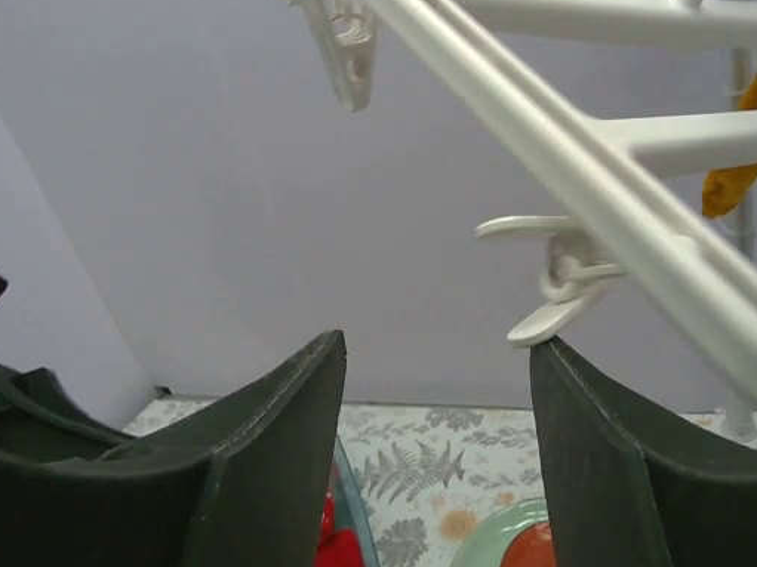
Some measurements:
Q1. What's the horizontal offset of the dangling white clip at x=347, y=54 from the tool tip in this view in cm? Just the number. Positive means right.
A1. -3.5

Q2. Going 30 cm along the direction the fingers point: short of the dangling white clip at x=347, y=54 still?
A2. No

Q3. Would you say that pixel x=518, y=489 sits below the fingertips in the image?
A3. Yes

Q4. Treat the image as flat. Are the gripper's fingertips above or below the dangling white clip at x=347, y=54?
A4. Below

